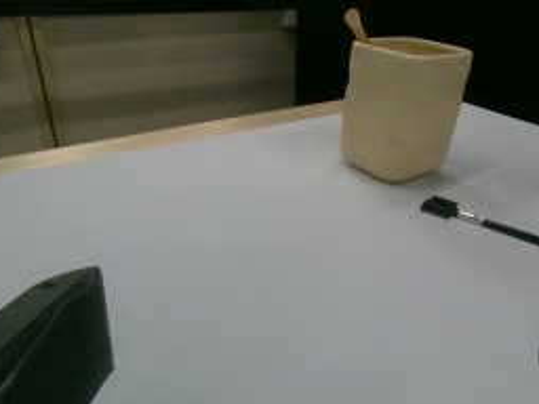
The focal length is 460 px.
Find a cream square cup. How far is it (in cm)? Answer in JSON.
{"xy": [409, 72], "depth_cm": 35.8}
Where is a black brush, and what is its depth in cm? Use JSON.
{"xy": [438, 205], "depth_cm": 37.8}
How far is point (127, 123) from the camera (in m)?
1.581
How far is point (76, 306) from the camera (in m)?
0.077
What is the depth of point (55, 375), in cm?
7.1
